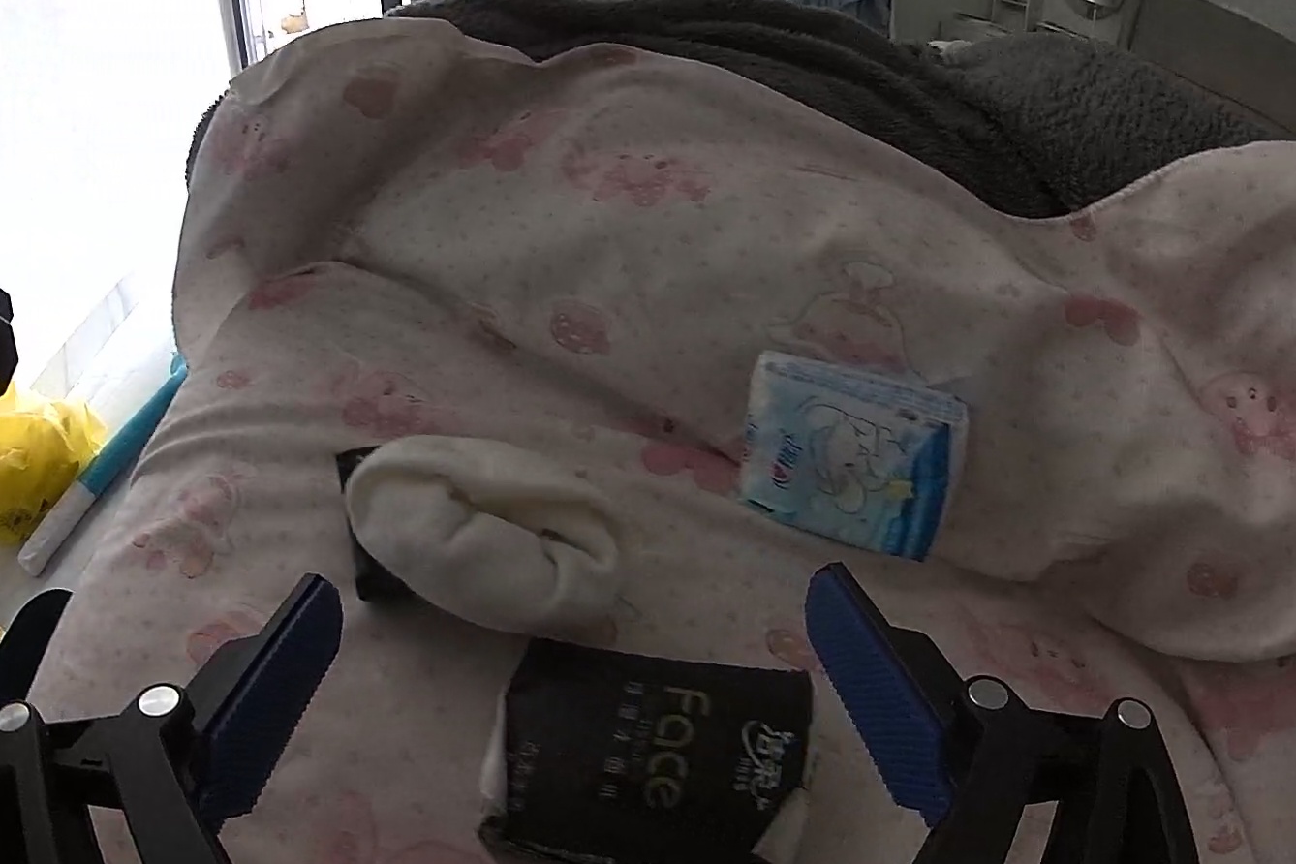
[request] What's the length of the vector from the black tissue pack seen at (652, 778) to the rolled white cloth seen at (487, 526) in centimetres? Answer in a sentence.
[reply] The distance is about 7.0 cm.
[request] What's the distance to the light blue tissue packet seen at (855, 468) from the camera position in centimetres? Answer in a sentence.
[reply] That's 17.2 cm.
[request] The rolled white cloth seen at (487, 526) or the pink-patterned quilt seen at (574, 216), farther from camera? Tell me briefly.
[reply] the pink-patterned quilt
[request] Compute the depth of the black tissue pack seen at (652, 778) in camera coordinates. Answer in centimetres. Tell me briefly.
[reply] 10.8 cm or so.
